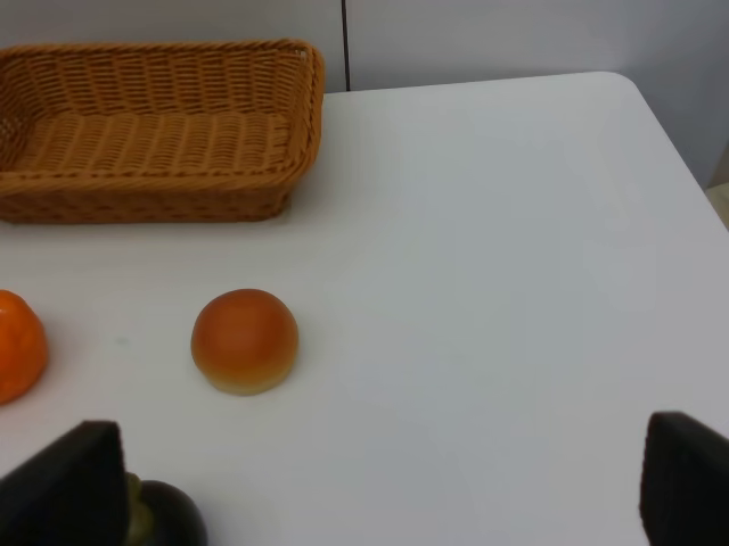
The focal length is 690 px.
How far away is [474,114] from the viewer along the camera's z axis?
0.654 meters

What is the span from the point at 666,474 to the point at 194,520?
0.953 feet

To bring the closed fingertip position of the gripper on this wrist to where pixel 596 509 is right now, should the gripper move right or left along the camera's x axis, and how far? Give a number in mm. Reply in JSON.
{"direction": "right", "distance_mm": 125}

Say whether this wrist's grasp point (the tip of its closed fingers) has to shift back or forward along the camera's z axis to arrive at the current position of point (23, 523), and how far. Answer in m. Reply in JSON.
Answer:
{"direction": "back", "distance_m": 0.037}

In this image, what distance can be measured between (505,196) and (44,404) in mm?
373

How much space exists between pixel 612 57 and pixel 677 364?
375 millimetres

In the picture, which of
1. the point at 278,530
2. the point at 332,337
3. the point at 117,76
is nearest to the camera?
the point at 278,530

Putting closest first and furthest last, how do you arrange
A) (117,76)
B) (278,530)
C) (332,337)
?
(278,530)
(332,337)
(117,76)

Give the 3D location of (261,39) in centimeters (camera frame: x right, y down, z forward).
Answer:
(-10.1, -22.6, 67.1)

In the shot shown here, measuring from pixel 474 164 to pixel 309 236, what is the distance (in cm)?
16.5

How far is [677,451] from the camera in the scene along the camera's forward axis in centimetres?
11.0

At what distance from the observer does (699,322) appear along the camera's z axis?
1.584 feet

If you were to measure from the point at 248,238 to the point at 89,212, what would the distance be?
0.397 feet

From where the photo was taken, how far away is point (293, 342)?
0.435m

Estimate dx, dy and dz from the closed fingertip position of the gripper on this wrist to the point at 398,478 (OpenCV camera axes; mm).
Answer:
(16, 88, 283)

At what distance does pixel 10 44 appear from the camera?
0.662 metres

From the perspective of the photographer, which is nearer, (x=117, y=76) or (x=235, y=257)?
(x=235, y=257)

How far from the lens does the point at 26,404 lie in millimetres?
437

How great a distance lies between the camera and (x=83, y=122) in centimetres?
64.3

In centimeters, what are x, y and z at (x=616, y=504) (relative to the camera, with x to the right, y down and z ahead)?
(14.0, 12.9, 39.2)

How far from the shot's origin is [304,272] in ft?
1.687

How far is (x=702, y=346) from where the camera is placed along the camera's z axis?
1.535 ft

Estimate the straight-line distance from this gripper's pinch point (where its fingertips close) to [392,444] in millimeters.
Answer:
307

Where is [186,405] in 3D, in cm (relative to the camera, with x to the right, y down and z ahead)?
(-11.3, 8.2, 43.6)

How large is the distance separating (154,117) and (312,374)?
0.330m

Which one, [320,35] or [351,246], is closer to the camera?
[351,246]

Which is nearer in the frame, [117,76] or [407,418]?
[407,418]
